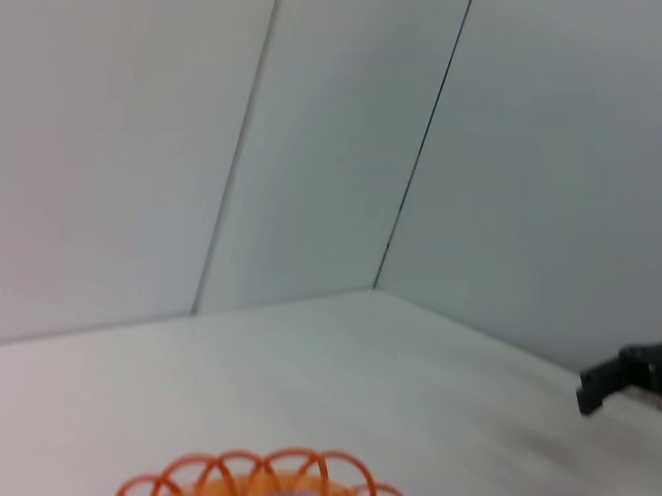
Operator: Would you say point 272,117 is behind point 590,230, depth-wise, from the camera's view? (yes/no)
Robot: No.
Operator: Depth reading at point 624,213? Reply in plain English.
Robot: About 30.8 inches from the camera.
Operator: If you stretched a string from point 590,230 straight to point 448,261, how long would it be? Reply in plain English.
Robot: Close to 7.4 inches.
